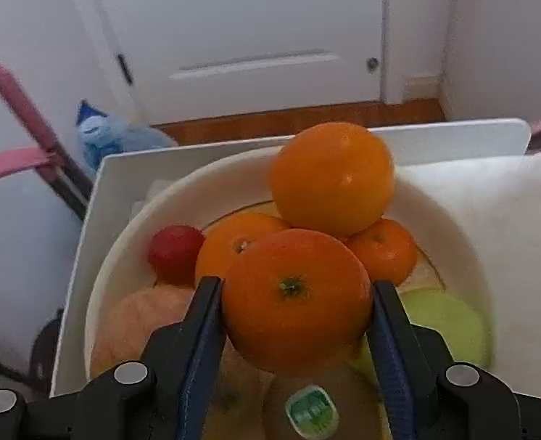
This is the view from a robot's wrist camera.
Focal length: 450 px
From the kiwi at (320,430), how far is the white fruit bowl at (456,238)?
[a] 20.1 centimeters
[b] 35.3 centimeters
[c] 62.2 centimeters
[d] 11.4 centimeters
d

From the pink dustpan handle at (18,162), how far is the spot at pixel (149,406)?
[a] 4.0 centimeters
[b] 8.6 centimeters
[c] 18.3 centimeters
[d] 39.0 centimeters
d

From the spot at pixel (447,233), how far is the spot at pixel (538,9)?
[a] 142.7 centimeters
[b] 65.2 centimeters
b

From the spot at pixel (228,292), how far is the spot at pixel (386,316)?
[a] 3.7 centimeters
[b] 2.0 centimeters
a

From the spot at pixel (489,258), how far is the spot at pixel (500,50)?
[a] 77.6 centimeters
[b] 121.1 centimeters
a

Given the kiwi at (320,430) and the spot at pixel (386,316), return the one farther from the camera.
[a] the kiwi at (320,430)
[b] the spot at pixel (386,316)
a

